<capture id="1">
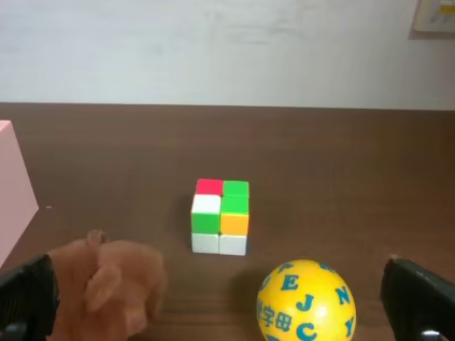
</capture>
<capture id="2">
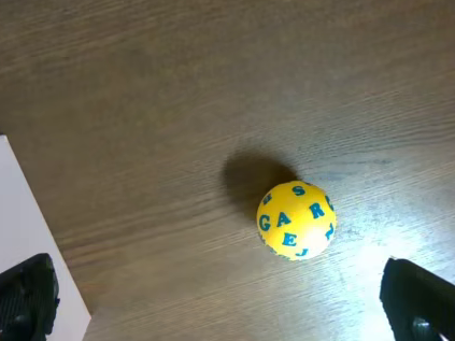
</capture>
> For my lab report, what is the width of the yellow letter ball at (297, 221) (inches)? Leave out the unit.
2.4
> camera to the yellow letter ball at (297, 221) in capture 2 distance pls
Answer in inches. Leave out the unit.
10.4
